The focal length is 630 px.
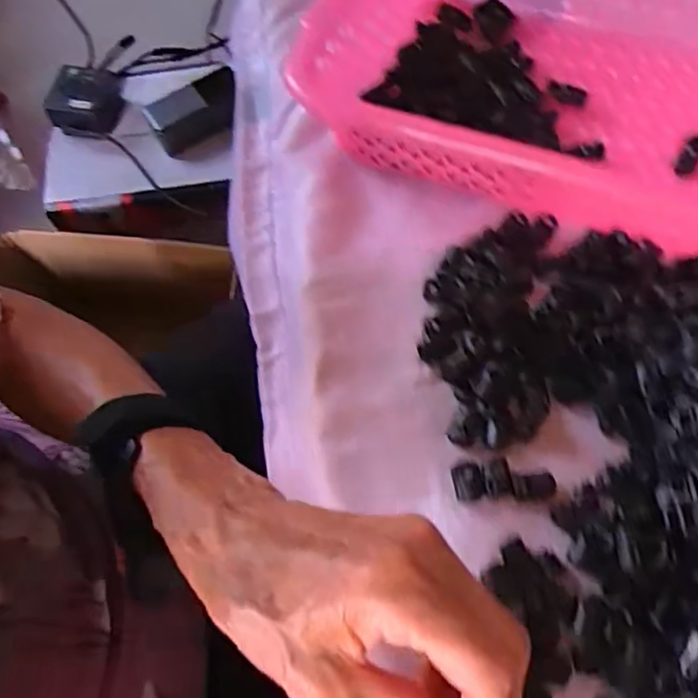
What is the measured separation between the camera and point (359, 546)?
212 millimetres

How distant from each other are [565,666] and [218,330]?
620mm

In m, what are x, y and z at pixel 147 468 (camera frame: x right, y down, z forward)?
(-0.087, 0.052, 0.273)

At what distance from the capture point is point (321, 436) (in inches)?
12.99

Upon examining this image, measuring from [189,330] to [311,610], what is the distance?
649 millimetres

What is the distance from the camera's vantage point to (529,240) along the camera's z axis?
0.365m

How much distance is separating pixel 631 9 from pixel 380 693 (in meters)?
0.434

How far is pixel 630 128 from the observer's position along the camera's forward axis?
0.389 metres

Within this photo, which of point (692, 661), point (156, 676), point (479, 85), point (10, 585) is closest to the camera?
point (692, 661)

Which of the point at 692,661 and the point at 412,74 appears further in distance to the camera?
the point at 412,74

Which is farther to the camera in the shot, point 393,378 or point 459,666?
point 393,378

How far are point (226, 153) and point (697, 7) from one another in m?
0.555

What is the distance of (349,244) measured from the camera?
1.200 ft

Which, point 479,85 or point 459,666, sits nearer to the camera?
point 459,666

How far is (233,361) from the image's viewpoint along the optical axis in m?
0.830

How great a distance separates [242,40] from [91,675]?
0.425 metres

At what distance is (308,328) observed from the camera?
0.351 metres

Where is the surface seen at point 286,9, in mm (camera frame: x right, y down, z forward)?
(-44, -242, 451)

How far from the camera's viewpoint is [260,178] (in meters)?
0.425

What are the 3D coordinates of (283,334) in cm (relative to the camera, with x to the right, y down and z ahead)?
(-3.8, -0.9, 37.0)

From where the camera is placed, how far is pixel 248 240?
0.391 metres

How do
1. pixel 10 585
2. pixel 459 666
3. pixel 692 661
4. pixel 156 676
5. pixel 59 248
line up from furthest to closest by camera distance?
pixel 59 248 > pixel 156 676 > pixel 10 585 > pixel 692 661 > pixel 459 666

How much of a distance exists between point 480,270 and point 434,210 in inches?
2.14
